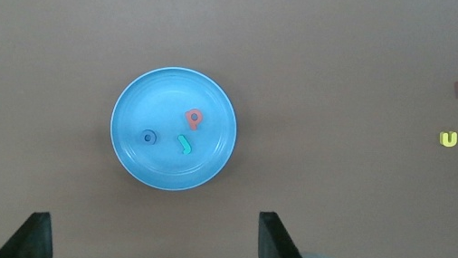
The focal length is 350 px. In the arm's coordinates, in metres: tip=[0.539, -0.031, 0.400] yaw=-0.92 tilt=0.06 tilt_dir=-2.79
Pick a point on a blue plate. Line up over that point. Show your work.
Blue plate: pixel (167, 97)
Spot straight below the gripper: (176, 90)
Offset right in the image ~ -0.013 m
Offset up in the image ~ -0.011 m
Image right, in the arm's axes = (cos(yaw), sin(yaw)) = (cos(-0.92), sin(-0.92)) = (0.606, -0.796)
Image up, in the arm's axes = (-sin(yaw), cos(yaw)) = (0.796, 0.606)
Move = offset right * image right + offset up * image up = -0.013 * (0.606, -0.796) + (-0.011) * (0.796, 0.606) = (-0.017, 0.004) m
New position = tip + move = (0.539, -0.031) + (-0.017, 0.004) = (0.522, -0.027) m
Distance to move = sqrt((-0.017)**2 + 0.004**2) = 0.017 m
Lined up to begin with (within 0.02 m)? 0.017 < 0.02, so yes
